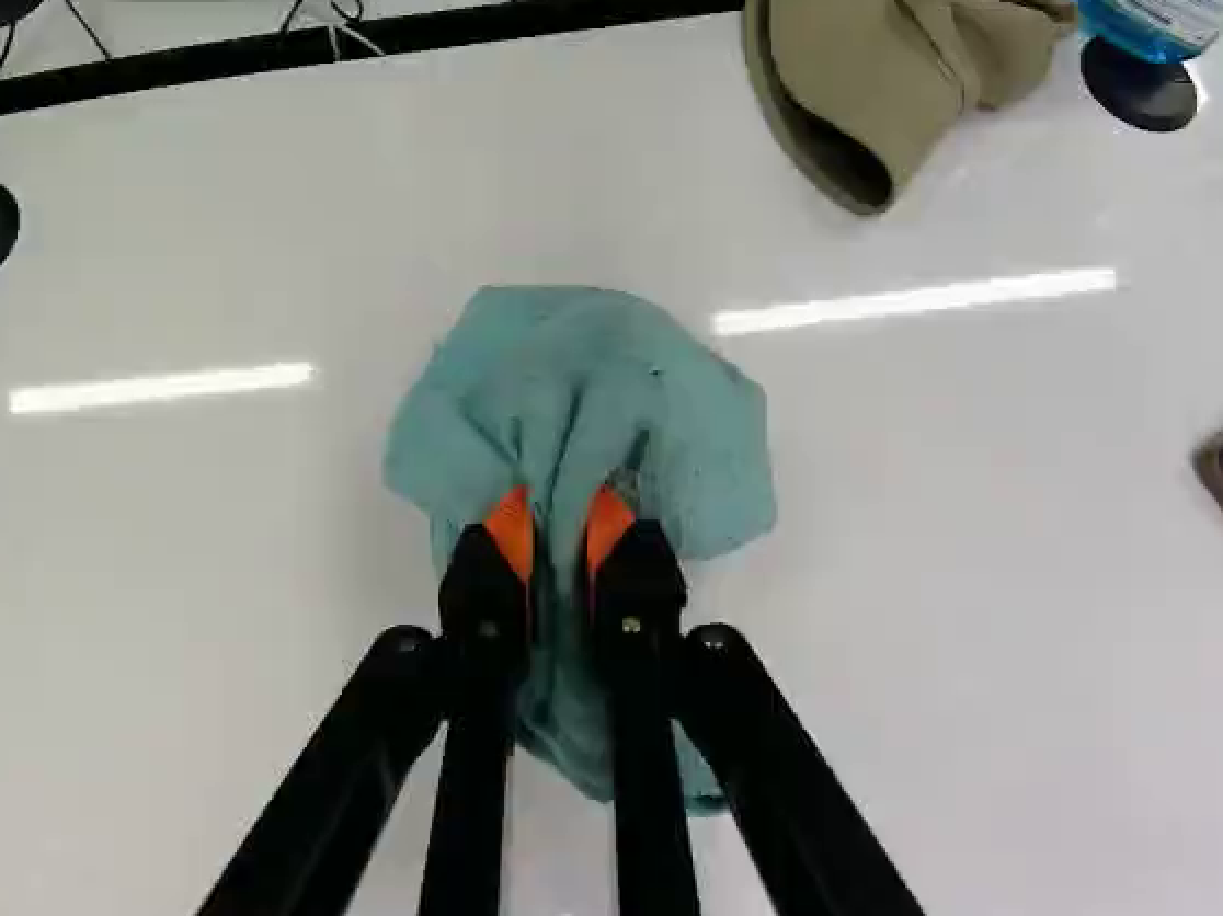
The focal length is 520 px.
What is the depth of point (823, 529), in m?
0.288
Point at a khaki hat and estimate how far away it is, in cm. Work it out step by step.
Position in the image: (908, 3)
Edges: (746, 42), (1053, 42)
Size in pixels = 1053 − 746 = 307 px
Real size ≈ 18.8 cm
Depth = focal length × real size ÷ size in pixels = 520 × 18.8 ÷ 307 = 31.8 cm
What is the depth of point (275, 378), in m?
0.308
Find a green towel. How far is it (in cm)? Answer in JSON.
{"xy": [562, 391], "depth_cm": 15.5}
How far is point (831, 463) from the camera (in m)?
0.297
